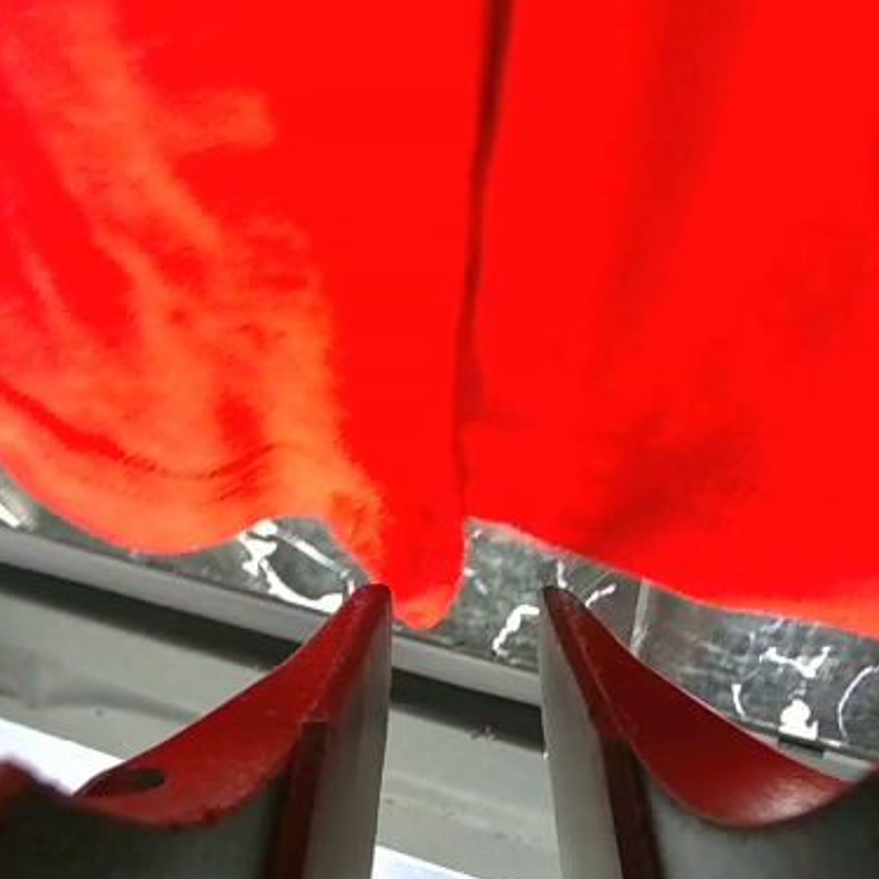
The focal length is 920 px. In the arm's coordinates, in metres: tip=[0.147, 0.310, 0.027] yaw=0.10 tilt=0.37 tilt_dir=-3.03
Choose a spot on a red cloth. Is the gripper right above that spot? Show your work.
Red cloth: pixel (826, 336)
Spot straight below the gripper: (478, 573)
Offset right in the image ≈ 0.040 m
Offset up in the image ≈ 0.058 m
Image right, in the arm's axes = (cos(yaw), sin(yaw)) = (cos(0.10), sin(0.10)) = (0.995, 0.100)
Image up, in the arm's axes = (-sin(yaw), cos(yaw)) = (-0.100, 0.995)
Move = offset right * image right + offset up * image up = 0.040 * (0.995, 0.100) + 0.058 * (-0.100, 0.995) = (0.034, 0.062) m
Goal = tip + move = (0.147, 0.310) + (0.034, 0.062) = (0.181, 0.372) m
Distance to move = sqrt(0.034^2 + 0.062^2) = 0.071 m
Lined up (within 0.02 m)? 0.071 >= 0.02, so no
